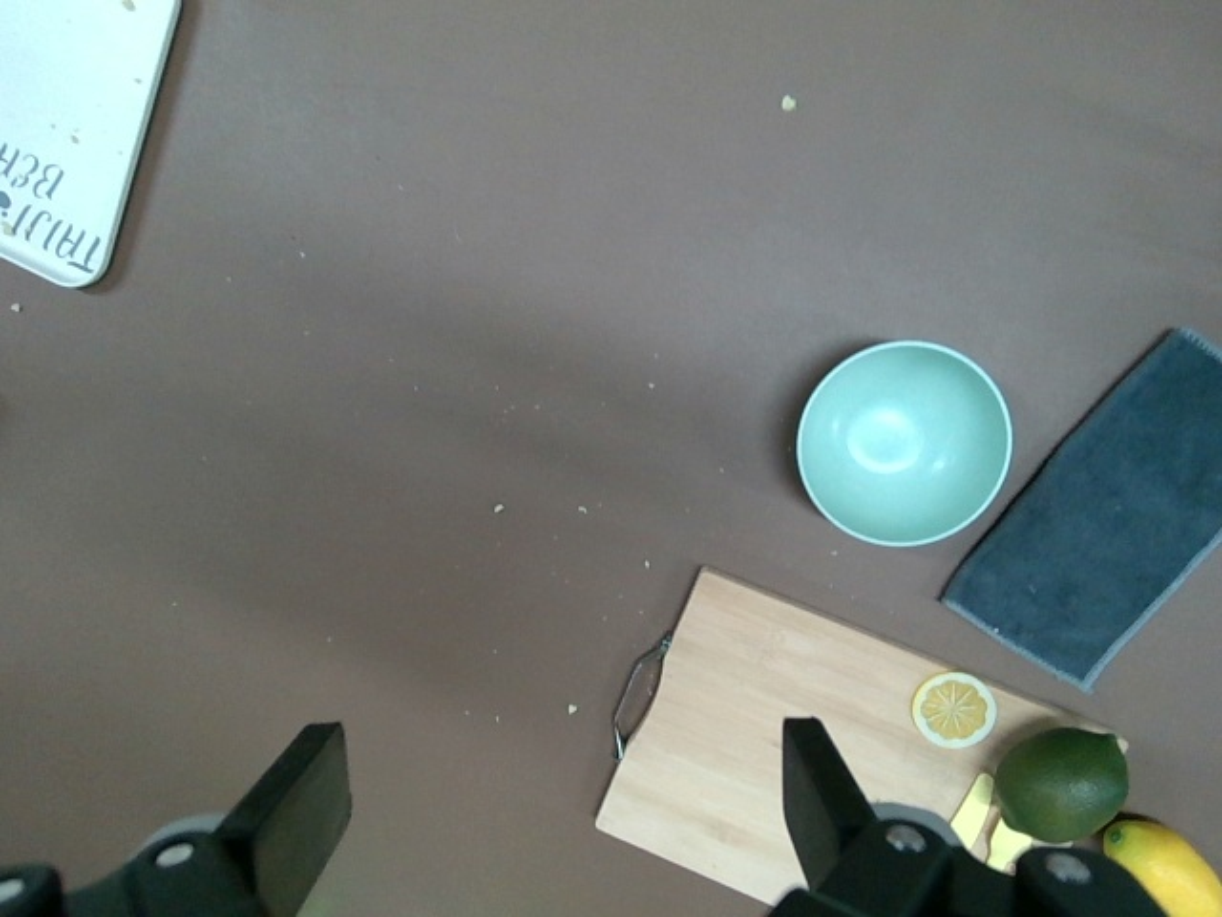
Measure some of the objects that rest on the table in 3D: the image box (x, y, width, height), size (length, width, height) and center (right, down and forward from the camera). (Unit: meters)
- teal bowl: [796, 340, 216, 206]; [0.131, 0.130, 0.044]; [0.195, -0.011, 0.504] m

